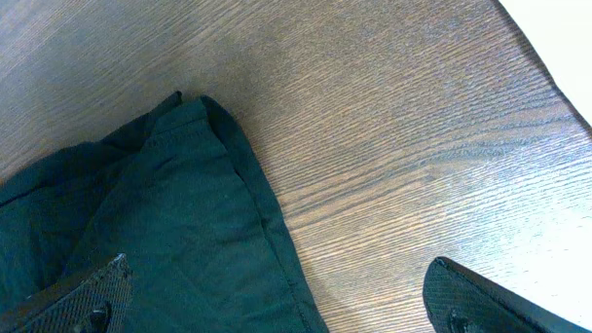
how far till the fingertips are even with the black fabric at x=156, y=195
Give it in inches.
6.8
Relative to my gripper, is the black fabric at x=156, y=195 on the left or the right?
left
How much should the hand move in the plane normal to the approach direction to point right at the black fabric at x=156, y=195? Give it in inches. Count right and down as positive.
-4.4, 3.1
